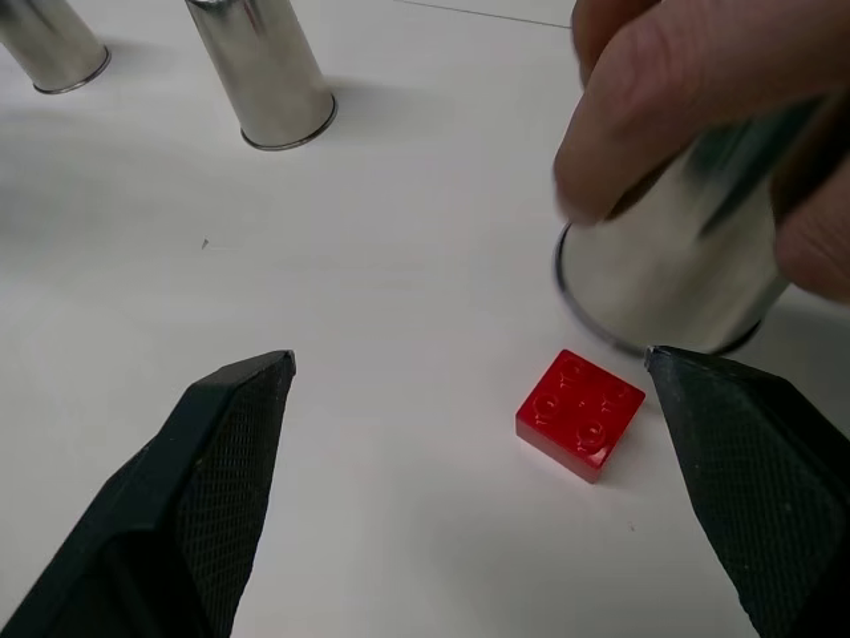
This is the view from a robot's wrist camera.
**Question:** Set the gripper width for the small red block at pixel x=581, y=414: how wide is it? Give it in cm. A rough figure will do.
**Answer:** Around 3cm.

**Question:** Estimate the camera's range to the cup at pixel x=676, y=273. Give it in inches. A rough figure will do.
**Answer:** Around 6in.

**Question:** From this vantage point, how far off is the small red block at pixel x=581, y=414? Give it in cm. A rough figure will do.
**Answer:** Around 18cm.

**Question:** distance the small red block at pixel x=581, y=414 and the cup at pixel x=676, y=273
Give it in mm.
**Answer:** Around 56mm.

